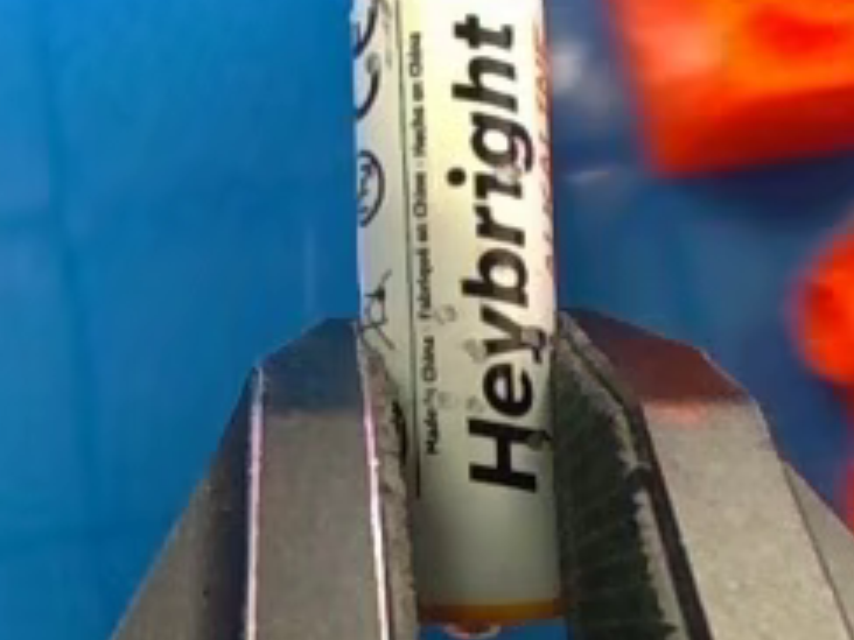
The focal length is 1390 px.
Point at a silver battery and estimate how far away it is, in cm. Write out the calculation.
Position in the image: (449, 281)
Edge pixels: (363, 279), (555, 273)
Apparent span = sqrt((555 - 363)^2 + (279 - 273)^2) = 192 px
Physical span: about 1.3 cm
Depth = focal length * physical span / apparent span = 1390 * 1.3 / 192 = 9.4 cm
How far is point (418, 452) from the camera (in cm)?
9.1
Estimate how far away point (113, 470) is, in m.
0.114
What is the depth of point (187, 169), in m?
0.121
